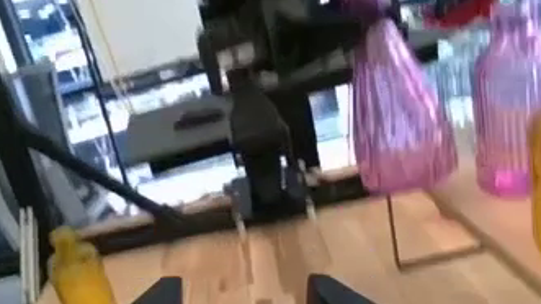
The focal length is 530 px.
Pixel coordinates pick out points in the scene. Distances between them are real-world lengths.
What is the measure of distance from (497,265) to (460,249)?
53mm

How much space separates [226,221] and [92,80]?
3.025 meters

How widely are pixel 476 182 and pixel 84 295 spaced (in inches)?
16.70

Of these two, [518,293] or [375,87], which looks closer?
[375,87]

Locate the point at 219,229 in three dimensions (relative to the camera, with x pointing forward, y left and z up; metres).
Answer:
(0.825, 0.081, -0.122)

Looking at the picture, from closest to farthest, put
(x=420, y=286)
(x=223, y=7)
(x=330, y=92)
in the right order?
(x=223, y=7) → (x=420, y=286) → (x=330, y=92)

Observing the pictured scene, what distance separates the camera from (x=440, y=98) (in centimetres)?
38.3

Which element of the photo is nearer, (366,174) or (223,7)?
(366,174)

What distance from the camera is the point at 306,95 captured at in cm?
120.5

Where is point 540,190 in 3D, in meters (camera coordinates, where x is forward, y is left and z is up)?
(0.311, -0.146, -0.022)

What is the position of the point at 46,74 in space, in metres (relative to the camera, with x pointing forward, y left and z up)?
(1.981, 0.862, 0.301)

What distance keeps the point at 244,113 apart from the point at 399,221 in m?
0.263

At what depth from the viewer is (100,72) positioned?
353.0cm

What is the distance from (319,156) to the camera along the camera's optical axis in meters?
1.218

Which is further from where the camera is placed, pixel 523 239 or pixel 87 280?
pixel 87 280

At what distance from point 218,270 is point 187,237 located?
14.1 centimetres

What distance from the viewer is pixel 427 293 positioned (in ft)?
1.828

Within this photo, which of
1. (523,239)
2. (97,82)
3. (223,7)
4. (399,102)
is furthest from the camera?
(97,82)

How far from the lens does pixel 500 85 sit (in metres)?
0.387

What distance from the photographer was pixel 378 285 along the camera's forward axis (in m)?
0.588

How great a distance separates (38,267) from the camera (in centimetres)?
74.3

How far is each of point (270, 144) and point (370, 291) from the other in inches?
10.95

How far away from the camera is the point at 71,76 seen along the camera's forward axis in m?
3.566
